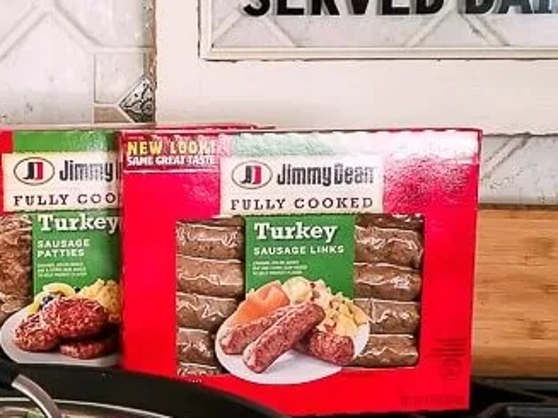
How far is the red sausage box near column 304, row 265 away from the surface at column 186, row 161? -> 8.4 cm
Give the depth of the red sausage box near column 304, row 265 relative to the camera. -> 94.7 cm
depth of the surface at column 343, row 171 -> 93.7 cm
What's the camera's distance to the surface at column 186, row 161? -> 92.9 cm
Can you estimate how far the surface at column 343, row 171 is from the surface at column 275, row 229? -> 4.7 cm
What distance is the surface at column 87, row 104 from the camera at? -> 106.8 cm
